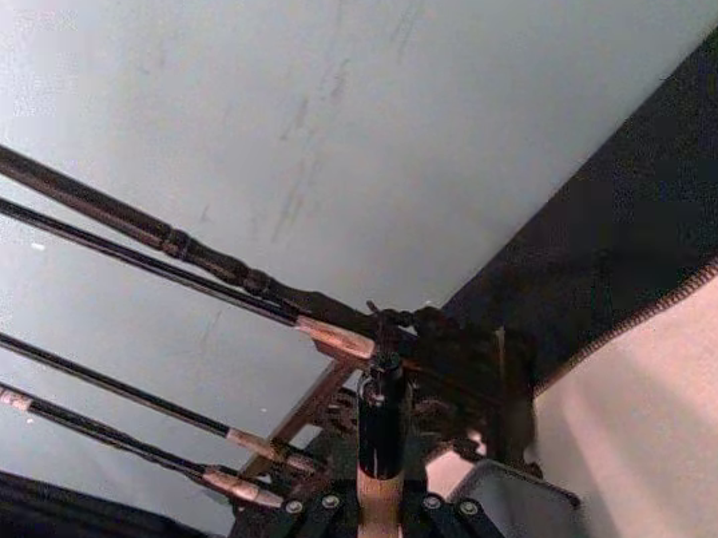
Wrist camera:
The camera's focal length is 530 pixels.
Q1. Tell me the distance from the viewpoint to the brush at [379, 423]. Give it in metres. Format: JSON
A1. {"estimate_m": 0.12}

Q2. How far away does the surface at [556, 309] sit from the point where this was shot in metres? Format: JSON
A2. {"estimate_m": 0.30}

Q3. which is nearer, the surface at [55, 469] or the surface at [261, 412]
Format: JSON
A3. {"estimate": "surface at [261, 412]"}

Q4. Depth reading at the surface at [2, 469] in metres? Format: JSON
A4. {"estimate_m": 0.93}

